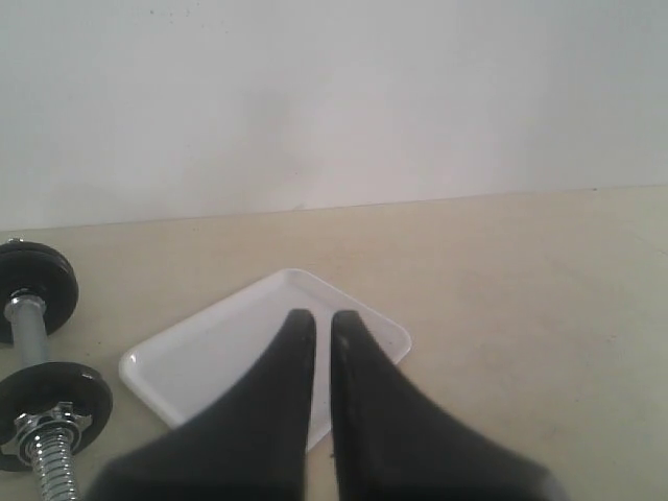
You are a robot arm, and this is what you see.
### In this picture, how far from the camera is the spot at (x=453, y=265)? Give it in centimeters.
~75.6 cm

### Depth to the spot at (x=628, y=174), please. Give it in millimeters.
~1154 mm

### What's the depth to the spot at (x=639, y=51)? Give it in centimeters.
~96.2 cm

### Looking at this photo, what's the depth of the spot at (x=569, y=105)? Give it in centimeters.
~96.3 cm

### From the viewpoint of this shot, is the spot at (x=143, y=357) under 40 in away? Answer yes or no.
yes

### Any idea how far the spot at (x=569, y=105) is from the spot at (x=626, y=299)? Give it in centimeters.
~39.5 cm

